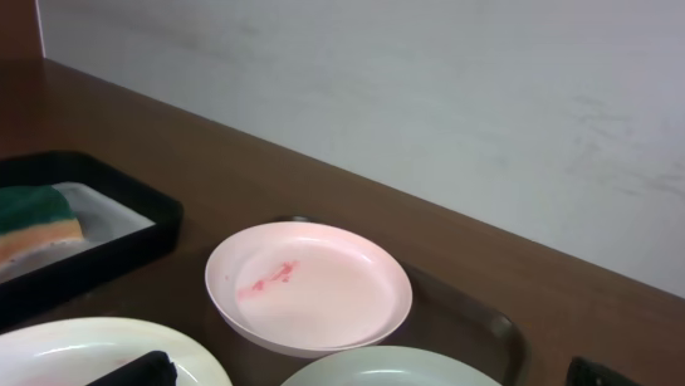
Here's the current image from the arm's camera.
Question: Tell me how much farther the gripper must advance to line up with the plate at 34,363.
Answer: 12.4 cm

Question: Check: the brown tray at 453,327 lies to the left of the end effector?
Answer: no

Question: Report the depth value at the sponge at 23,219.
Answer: 34.8 cm

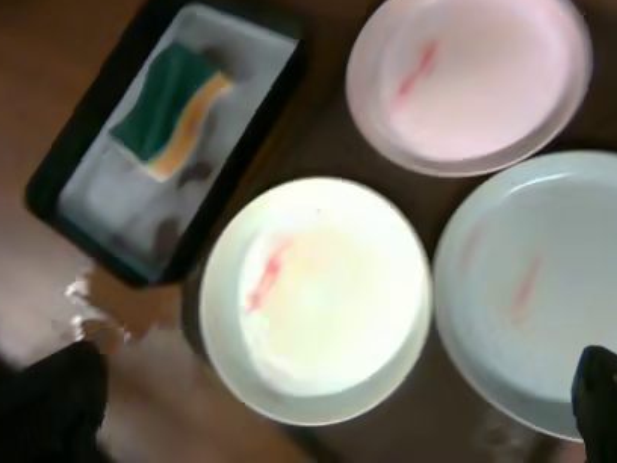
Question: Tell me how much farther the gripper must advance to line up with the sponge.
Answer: 36.6 cm

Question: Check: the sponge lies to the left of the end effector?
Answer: yes

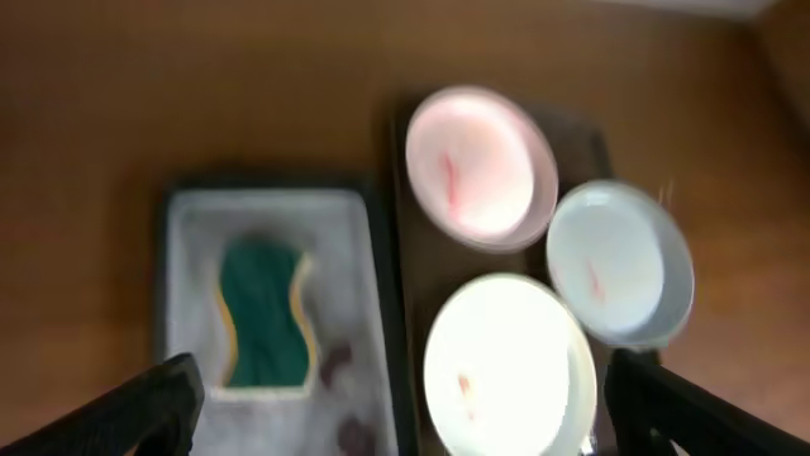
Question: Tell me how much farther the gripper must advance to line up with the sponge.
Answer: 20.1 cm

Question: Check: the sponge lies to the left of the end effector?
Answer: yes

